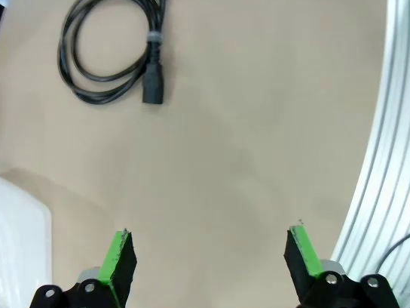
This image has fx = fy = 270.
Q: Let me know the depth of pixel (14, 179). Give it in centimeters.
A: roughly 36.7 centimeters
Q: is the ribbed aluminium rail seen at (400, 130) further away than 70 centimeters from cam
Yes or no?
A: no
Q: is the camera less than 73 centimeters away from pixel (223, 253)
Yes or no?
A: yes
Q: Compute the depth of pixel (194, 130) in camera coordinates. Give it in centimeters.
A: roughly 30.1 centimeters
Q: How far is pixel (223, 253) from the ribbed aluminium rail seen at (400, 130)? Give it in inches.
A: roughly 14.0 inches
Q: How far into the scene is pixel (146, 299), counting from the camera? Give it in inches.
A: roughly 13.1 inches
